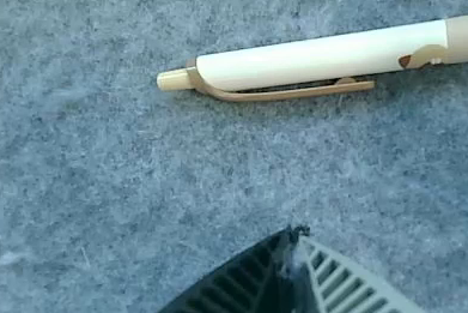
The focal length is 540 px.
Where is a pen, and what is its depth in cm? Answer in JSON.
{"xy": [310, 62], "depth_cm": 13.3}
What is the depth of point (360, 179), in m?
0.132
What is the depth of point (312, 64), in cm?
13.3
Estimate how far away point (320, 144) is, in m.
0.136
